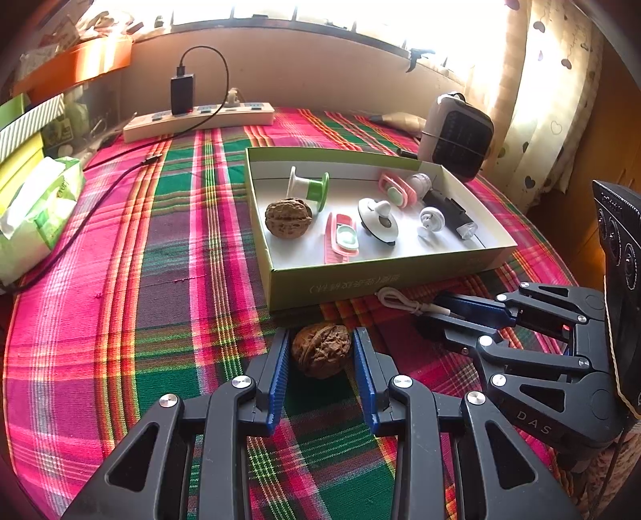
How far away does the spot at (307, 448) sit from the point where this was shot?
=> The depth is 0.094 m.
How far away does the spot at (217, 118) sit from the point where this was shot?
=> The depth is 0.303 m.
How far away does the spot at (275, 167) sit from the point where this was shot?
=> The depth is 0.212 m.
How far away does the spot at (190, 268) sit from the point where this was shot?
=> The depth is 0.144 m.
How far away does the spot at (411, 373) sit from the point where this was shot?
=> The depth is 0.128 m.
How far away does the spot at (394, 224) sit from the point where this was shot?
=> The depth is 0.188 m.
